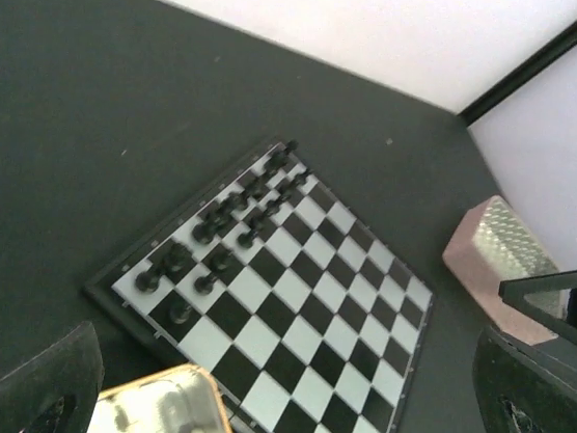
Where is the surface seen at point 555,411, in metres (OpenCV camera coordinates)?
(0.044, 0.032, 0.067)

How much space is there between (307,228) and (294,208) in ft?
0.087

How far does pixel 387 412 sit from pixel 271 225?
0.666ft

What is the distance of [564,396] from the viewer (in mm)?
65

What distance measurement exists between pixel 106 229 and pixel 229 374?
150 mm

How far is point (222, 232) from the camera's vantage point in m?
0.367

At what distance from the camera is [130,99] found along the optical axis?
40.7 centimetres

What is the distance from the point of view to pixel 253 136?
48.2 cm

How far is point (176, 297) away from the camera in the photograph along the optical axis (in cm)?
31.5

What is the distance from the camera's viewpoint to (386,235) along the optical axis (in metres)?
0.527

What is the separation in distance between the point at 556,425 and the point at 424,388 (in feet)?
1.329

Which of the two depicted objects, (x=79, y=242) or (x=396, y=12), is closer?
(x=79, y=242)

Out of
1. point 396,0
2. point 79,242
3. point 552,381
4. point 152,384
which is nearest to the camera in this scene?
point 552,381

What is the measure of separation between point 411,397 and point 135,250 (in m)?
0.307

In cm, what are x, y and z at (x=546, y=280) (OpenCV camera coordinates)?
(19.7, 4.9, 30.9)

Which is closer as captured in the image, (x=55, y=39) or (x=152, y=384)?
(x=152, y=384)

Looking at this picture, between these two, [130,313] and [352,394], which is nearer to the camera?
[130,313]

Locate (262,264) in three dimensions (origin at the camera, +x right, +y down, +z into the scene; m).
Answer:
(-0.024, 0.044, 0.375)

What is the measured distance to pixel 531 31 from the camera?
0.760 metres

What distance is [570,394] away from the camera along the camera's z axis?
0.212 ft

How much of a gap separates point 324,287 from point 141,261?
17.7 centimetres

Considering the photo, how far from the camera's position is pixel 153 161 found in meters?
0.385

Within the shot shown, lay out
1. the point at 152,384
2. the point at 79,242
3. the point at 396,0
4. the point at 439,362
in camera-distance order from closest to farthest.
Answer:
the point at 152,384 → the point at 79,242 → the point at 439,362 → the point at 396,0
